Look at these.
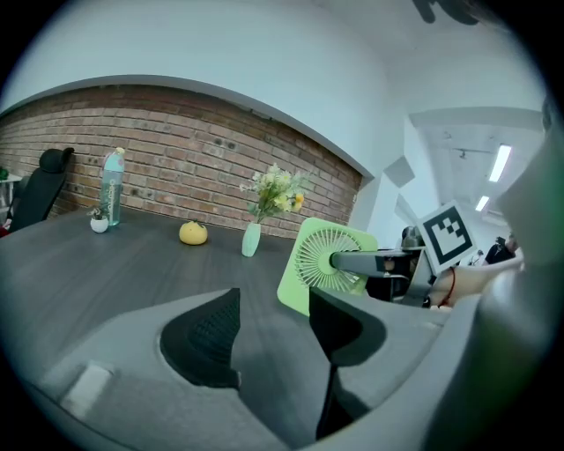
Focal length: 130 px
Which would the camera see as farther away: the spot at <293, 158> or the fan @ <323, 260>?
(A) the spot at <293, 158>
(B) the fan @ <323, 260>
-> A
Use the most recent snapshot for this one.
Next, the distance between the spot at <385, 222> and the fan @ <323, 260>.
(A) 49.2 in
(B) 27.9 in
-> A
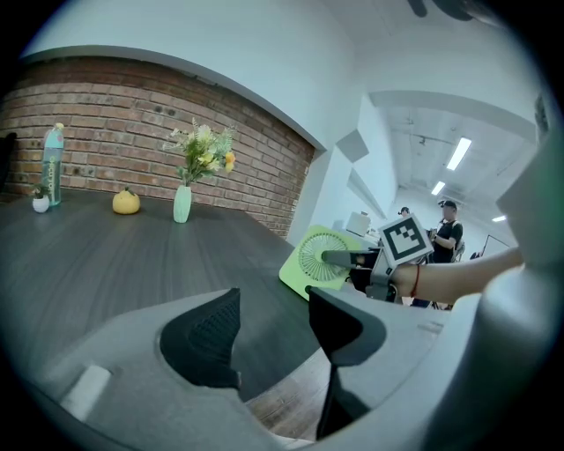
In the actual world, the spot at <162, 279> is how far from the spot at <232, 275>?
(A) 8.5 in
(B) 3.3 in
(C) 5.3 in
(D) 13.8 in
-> C
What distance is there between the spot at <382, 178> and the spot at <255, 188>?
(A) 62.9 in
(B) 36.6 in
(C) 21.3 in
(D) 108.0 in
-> D
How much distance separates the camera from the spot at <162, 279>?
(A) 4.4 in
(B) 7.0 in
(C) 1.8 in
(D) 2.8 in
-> B
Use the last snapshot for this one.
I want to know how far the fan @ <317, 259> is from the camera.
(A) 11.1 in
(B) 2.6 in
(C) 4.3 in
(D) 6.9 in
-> A
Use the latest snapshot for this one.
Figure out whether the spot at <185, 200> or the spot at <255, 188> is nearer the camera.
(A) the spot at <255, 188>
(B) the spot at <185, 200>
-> B
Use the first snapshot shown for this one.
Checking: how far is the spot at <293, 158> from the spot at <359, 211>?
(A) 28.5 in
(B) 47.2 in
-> A
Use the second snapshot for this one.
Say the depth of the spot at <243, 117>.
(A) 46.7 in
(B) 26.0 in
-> B
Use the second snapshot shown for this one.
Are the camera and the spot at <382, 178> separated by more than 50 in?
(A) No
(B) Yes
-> B
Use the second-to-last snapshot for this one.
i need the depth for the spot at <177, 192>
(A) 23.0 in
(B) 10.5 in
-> A
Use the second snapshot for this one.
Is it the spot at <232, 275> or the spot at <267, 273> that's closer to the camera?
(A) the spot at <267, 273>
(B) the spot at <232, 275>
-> B
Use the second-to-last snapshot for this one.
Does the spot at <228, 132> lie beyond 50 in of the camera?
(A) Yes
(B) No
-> B
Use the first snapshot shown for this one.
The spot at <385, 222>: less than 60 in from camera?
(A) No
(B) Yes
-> B
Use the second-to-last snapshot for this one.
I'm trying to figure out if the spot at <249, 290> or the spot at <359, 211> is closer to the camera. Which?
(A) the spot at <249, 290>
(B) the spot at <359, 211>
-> A
